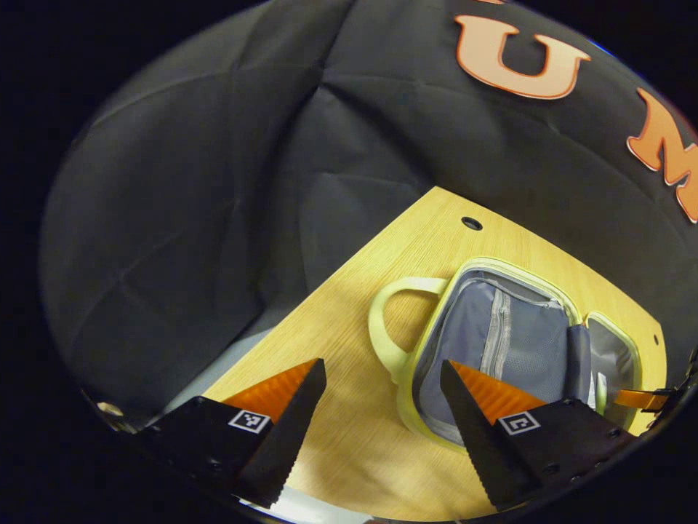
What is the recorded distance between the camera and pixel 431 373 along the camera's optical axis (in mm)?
193

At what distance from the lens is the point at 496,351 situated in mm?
218

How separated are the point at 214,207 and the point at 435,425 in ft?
1.902

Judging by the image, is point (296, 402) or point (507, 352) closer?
point (296, 402)

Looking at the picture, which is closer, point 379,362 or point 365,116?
point 379,362

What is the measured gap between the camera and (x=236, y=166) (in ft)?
1.467

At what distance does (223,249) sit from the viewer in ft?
1.806

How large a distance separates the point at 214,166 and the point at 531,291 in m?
0.642

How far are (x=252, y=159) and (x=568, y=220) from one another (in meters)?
0.807

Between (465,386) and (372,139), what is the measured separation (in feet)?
2.065

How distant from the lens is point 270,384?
0.104 m

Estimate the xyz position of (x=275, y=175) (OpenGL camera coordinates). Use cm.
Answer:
(-20.5, 26.1, -56.4)

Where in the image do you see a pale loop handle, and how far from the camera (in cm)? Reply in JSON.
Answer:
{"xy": [385, 328], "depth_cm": 25.9}

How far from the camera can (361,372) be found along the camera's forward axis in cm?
21.7

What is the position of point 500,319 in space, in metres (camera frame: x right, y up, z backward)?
(0.196, -0.086, -0.249)

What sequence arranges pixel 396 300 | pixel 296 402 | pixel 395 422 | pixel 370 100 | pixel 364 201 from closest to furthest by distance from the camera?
1. pixel 296 402
2. pixel 395 422
3. pixel 396 300
4. pixel 370 100
5. pixel 364 201

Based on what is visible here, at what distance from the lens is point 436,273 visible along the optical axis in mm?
336

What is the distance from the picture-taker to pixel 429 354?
209 millimetres
